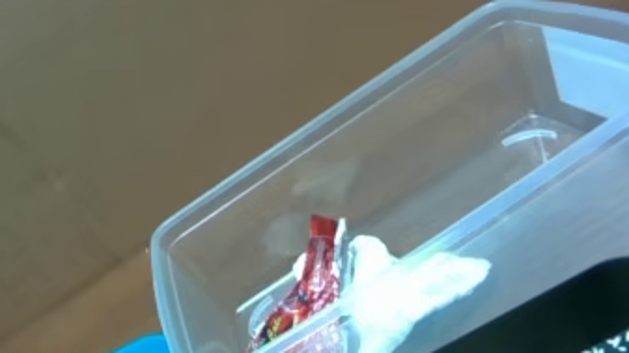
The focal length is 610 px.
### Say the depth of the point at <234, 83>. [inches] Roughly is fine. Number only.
24

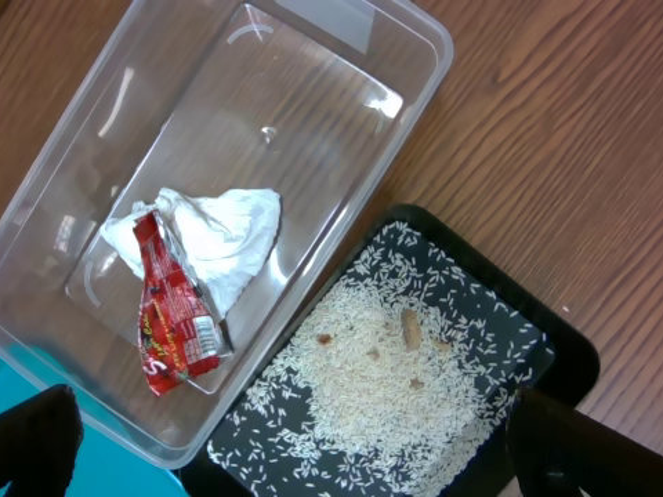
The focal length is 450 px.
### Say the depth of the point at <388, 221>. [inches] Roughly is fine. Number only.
14

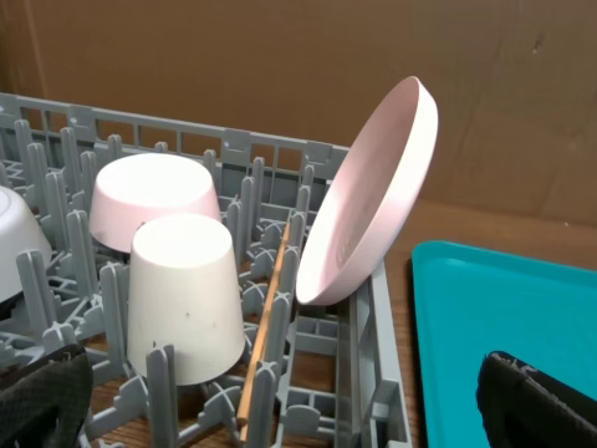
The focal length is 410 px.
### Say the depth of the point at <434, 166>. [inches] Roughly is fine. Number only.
23

